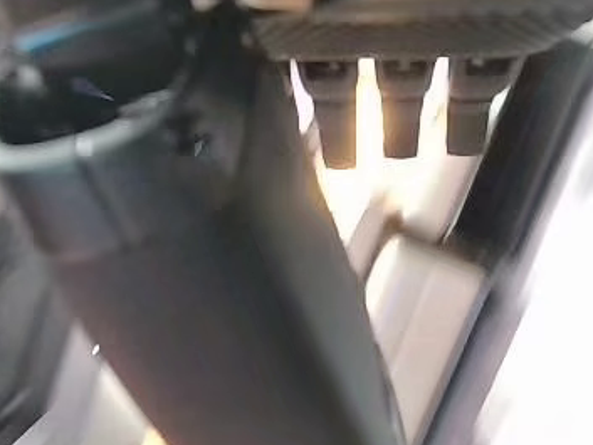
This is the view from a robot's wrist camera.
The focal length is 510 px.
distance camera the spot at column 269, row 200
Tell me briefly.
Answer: Approximately 63 mm.
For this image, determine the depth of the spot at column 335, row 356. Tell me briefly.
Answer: Around 75 mm.
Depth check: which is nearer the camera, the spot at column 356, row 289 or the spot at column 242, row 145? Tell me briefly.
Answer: The nearer one is the spot at column 242, row 145.
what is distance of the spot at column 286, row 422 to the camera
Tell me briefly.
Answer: Estimated at 76 mm.
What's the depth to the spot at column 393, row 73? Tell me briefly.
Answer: Looks like 110 mm.
